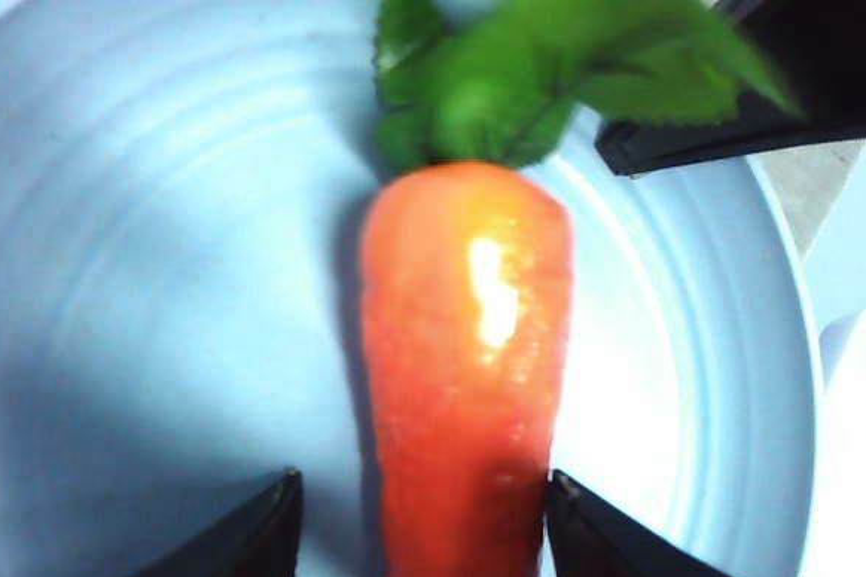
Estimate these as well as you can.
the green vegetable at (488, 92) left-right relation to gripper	right
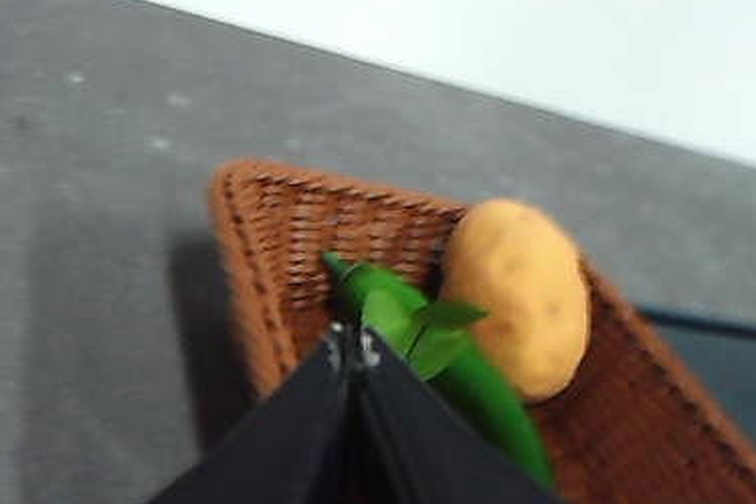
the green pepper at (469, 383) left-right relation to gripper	right
